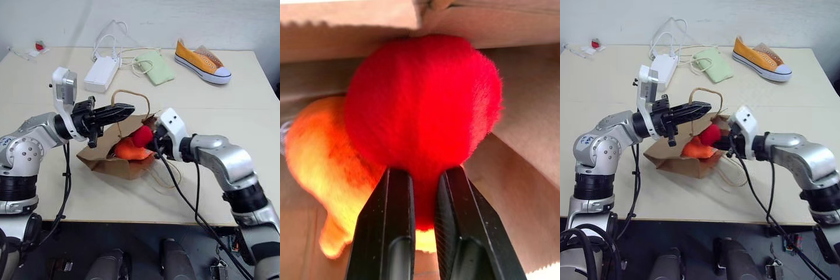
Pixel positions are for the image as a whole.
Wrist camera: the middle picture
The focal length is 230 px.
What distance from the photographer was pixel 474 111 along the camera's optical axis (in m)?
0.08

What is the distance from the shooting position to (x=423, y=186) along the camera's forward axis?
7.8cm

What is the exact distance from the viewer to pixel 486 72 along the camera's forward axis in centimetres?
8.4

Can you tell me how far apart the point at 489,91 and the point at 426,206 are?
4.8cm

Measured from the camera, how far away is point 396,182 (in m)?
0.07

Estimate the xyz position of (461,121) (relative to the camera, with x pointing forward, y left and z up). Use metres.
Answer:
(0.076, -0.013, 0.006)

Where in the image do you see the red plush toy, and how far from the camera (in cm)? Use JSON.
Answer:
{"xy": [424, 99], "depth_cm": 7.1}

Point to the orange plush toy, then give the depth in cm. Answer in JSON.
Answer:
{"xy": [325, 163], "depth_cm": 10.9}

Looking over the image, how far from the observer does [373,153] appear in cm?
8.2

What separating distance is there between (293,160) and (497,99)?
10.2cm

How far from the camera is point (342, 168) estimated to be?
0.10 meters

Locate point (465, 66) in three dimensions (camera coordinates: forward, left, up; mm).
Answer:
(77, -15, 24)

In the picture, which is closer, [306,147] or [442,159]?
[442,159]

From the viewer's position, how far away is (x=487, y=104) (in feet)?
0.29

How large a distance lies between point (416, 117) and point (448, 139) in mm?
13

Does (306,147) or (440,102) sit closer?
(440,102)

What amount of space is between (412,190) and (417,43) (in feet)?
0.15

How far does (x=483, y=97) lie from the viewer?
84 millimetres
